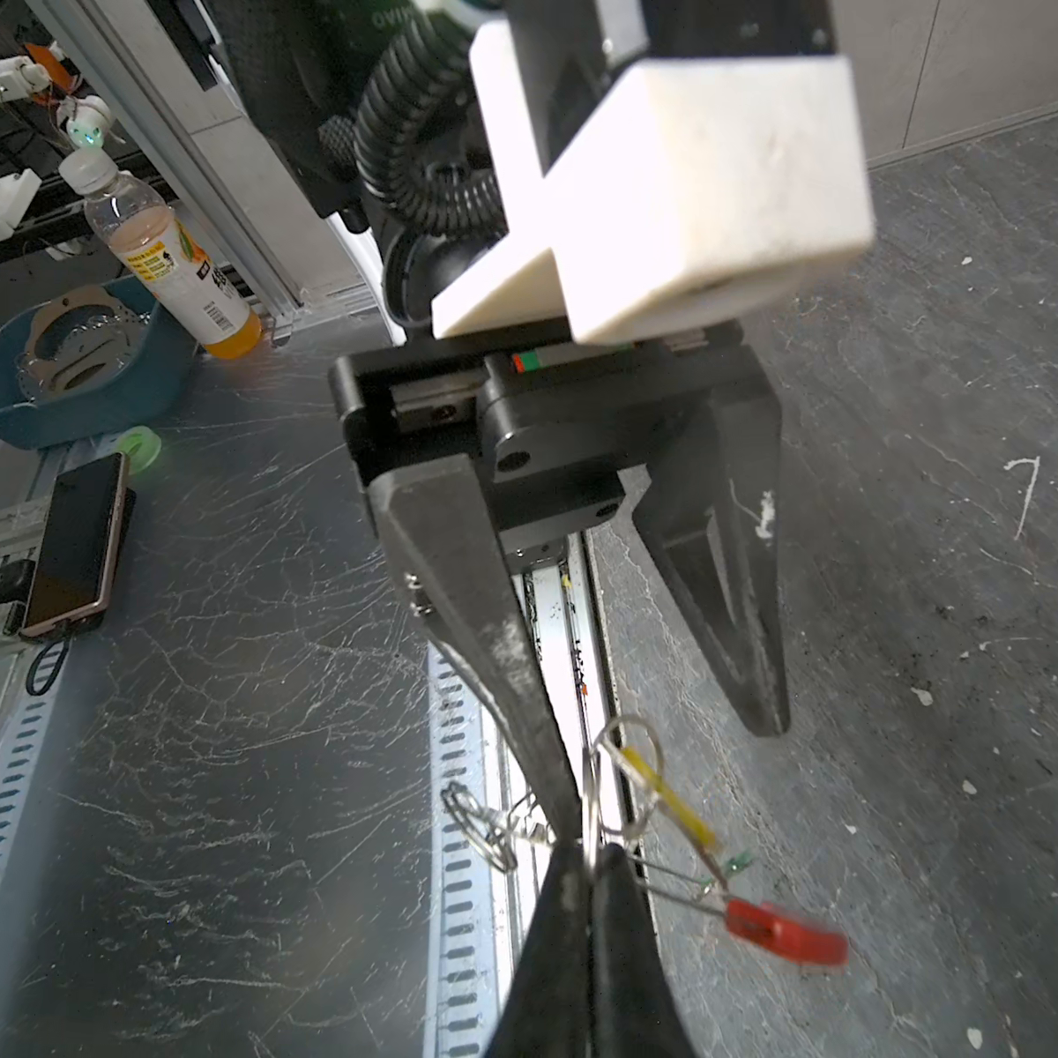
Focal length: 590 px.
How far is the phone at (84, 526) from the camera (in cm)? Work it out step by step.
Real size ≈ 16.6 cm
Edges: (60, 632), (100, 459)
Apparent size = √((100 - 60)² + (632 - 459)²) = 178 px
Distance from the camera = focal length · real size / apparent size = 590 · 16.6 / 178 = 55.0 cm
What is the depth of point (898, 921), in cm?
32.5
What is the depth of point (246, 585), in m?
0.517
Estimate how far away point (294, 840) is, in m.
0.407
